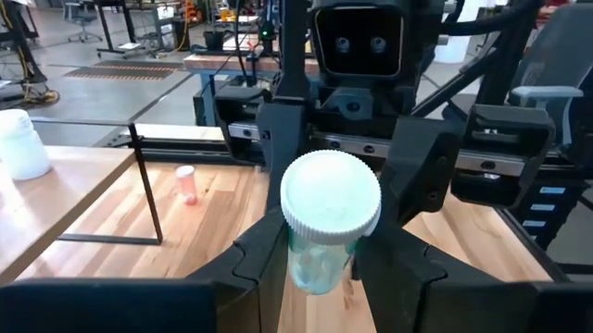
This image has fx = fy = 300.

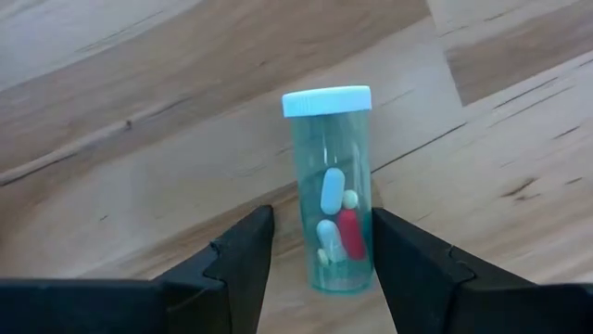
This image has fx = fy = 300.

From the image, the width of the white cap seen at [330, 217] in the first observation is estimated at 3 centimetres.
